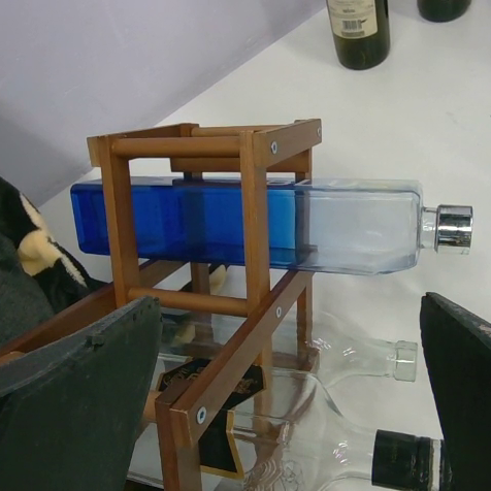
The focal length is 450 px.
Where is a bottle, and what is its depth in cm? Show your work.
Position in the image: (362, 35)
Opposite edges: (333, 35), (388, 32)
Apparent size = sqrt((388 - 333)^2 + (35 - 32)^2) = 55 px
True size ≈ 7.1 cm
Distance from the camera = focal length * true size / apparent size = 450 * 7.1 / 55 = 58.1 cm
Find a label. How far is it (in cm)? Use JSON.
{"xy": [219, 453], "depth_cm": 24.2}
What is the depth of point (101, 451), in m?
0.103
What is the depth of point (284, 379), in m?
0.272
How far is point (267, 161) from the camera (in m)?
0.271
